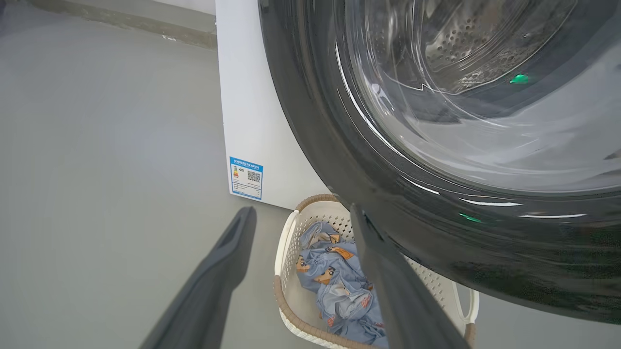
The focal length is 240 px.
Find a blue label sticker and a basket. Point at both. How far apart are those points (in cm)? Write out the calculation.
Blue label sticker: pixel (246, 171), depth: about 45.5 cm
Basket: pixel (320, 207), depth: about 42.1 cm
Offset across the image: about 15.2 cm
Depth offset = 45.5 - 42.1 = 3.4 cm
Straight-line distance = sqrt(offset across the image^2 + depth offset^2) = sqrt(15.2^2 + 3.4^2) = 15.6 cm
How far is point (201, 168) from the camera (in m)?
0.568
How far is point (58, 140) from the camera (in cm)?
54.5
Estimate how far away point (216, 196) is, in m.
0.525
